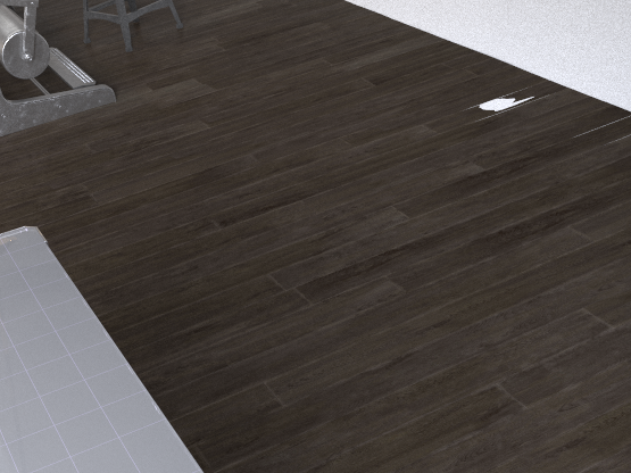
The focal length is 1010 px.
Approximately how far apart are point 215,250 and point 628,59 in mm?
1873

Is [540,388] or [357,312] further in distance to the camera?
[357,312]

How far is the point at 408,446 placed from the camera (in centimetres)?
217

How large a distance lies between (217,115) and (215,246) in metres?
1.03

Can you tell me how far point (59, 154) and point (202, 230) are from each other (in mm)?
954

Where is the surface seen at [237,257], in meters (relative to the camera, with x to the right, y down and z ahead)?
(-0.23, 0.06, 2.95)

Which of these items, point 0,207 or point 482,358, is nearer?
point 482,358

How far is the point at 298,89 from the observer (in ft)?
13.3

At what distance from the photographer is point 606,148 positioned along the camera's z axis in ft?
10.8

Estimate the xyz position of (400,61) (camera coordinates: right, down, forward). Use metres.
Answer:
(0.35, -0.72, 4.18)

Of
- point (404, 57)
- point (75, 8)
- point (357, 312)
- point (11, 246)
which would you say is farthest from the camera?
point (75, 8)

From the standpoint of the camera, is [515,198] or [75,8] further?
[75,8]

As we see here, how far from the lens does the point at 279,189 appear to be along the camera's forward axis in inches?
130

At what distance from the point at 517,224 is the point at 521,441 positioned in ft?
3.03

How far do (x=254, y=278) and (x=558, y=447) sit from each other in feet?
3.43

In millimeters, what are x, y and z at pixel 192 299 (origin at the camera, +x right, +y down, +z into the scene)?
(-341, 175, 2777)

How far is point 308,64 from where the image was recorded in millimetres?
4286

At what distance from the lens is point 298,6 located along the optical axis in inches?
198

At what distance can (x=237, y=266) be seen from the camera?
291 cm

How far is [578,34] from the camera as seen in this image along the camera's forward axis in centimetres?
420

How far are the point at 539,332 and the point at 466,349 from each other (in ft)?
0.61

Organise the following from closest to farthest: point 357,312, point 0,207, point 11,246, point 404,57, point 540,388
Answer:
point 11,246
point 540,388
point 357,312
point 0,207
point 404,57

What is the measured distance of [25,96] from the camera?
173 inches
